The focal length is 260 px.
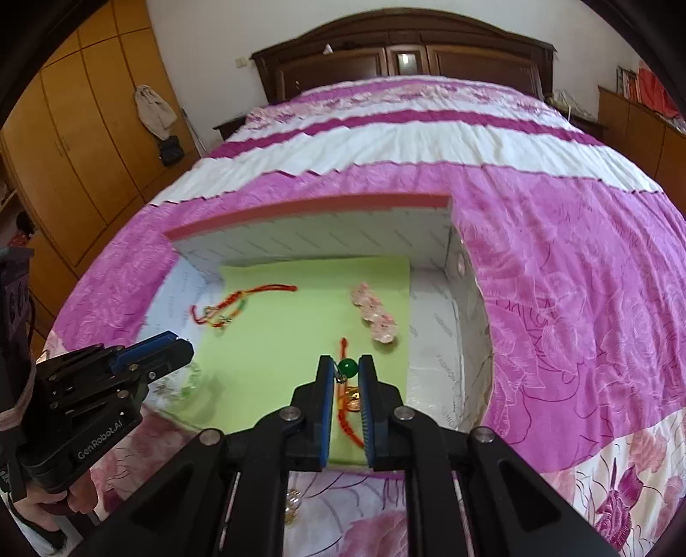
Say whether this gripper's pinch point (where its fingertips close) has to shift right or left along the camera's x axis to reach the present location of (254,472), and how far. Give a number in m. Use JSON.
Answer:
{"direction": "left", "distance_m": 0.023}

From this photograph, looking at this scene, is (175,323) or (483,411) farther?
(175,323)

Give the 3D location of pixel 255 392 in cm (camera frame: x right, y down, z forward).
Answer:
(-6.8, 7.4, 18.7)

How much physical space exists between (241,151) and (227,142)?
0.701ft

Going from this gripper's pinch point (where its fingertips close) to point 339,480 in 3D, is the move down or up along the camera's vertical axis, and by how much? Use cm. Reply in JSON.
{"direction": "down", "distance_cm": 7.7}

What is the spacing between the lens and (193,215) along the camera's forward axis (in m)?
0.431

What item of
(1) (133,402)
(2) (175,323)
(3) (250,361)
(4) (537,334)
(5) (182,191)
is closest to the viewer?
(1) (133,402)

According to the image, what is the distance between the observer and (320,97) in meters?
1.044

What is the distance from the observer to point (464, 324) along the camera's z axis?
170 millimetres

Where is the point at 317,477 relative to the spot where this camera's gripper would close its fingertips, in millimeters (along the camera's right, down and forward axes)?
(-18, 77, 9)

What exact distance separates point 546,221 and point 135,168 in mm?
2272

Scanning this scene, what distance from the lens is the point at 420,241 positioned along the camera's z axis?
19.4 cm

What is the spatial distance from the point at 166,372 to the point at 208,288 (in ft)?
0.522

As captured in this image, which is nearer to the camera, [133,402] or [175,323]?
[133,402]

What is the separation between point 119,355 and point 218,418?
0.303ft

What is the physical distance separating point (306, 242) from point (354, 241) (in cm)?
4.1

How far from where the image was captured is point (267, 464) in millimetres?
56

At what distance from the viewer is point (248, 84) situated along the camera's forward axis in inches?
54.63

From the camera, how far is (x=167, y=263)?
0.313 m

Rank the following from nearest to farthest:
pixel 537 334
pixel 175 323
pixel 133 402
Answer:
1. pixel 133 402
2. pixel 537 334
3. pixel 175 323

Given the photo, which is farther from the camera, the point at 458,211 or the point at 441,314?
the point at 458,211

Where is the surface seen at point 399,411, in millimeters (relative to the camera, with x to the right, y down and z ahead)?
(18, 36, 78)

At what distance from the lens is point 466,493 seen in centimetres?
5.3

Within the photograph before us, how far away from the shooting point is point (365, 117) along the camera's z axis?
0.650m

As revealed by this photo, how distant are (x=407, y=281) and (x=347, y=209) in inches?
3.16

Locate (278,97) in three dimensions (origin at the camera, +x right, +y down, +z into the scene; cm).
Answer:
(-43.6, -134.7, 135.5)

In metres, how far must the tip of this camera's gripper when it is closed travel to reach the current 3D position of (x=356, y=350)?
0.063
